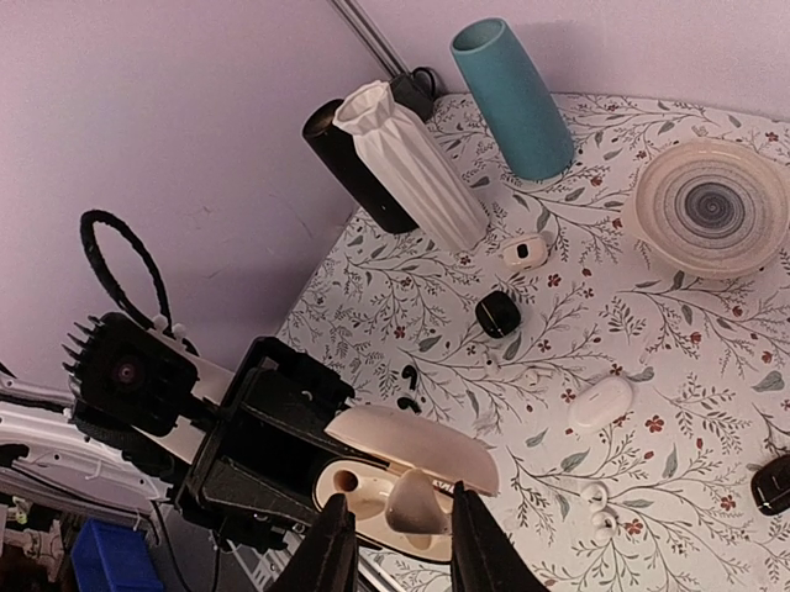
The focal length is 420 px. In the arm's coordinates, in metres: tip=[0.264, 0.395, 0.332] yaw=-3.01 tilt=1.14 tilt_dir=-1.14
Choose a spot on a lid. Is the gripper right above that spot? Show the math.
Lid: pixel (407, 440)
Spot straight below the gripper: (408, 509)
Gap right in the picture ≈ 0.001 m
Gap up in the picture ≈ 0.019 m
Picture right, in the arm's axes = (cos(yaw), sin(yaw)) = (cos(-3.01), sin(-3.01)) = (-0.991, -0.131)
Picture up, in the arm's axes = (-sin(yaw), cos(yaw)) = (0.131, -0.991)
Move = gap right × picture right + gap up × picture up = 0.001 × (-0.991, -0.131) + 0.019 × (0.131, -0.991) = (0.001, -0.019) m
New position = tip + move = (0.264, 0.395) + (0.001, -0.019) = (0.265, 0.376) m
Length of the move = √(0.001² + (-0.019)²) = 0.019 m
Lined up (within 0.02 m)? 0.019 < 0.02, so yes
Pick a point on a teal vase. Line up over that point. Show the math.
Teal vase: pixel (511, 95)
Spot straight below the gripper: (408, 509)
Gap right in the picture ≈ 0.050 m
Gap up in the picture ≈ 0.411 m
Picture right, in the arm's axes = (cos(yaw), sin(yaw)) = (cos(-3.01), sin(-3.01)) = (-0.991, -0.131)
Picture up, in the arm's axes = (-sin(yaw), cos(yaw)) = (0.131, -0.991)
Move = gap right × picture right + gap up × picture up = 0.050 × (-0.991, -0.131) + 0.411 × (0.131, -0.991) = (0.004, -0.414) m
New position = tip + move = (0.264, 0.395) + (0.004, -0.414) = (0.268, -0.019) m
Length of the move = √(0.004² + (-0.414)²) = 0.414 m
Already lined up (within 0.02 m)? 0.414 ≥ 0.02, so no
